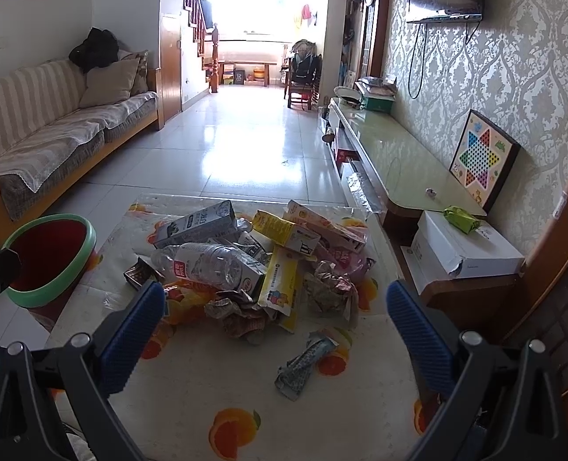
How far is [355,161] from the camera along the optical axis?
128.4cm

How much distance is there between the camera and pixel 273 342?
0.346 meters

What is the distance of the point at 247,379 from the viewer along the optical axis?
0.299m

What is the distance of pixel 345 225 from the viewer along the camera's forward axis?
0.563 meters

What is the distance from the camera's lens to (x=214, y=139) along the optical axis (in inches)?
81.61

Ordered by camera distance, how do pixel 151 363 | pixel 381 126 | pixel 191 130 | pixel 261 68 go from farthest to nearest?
1. pixel 261 68
2. pixel 191 130
3. pixel 381 126
4. pixel 151 363

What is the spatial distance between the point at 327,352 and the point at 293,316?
0.259 ft

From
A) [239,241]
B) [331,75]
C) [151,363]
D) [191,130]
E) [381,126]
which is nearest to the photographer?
[151,363]

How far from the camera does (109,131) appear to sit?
1.375 m

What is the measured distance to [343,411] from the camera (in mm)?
271

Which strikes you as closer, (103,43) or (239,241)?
(239,241)

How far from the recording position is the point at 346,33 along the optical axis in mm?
2471

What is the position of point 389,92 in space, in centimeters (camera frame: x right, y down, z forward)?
(74.2, -93.9, 160.3)

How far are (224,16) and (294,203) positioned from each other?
4.405 meters

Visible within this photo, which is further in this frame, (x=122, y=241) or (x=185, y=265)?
(x=122, y=241)

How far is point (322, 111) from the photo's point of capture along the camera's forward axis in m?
2.344

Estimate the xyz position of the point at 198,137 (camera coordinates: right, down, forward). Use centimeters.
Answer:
(-71.0, -76.3, 208.2)

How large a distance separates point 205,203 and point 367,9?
236.5cm

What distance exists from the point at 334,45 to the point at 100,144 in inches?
106.66

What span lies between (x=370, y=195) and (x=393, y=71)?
1208 mm

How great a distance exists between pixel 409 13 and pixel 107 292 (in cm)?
186.2

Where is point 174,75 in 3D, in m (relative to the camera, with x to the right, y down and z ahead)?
(-1.134, -1.586, 2.301)

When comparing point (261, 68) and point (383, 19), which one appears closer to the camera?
point (383, 19)
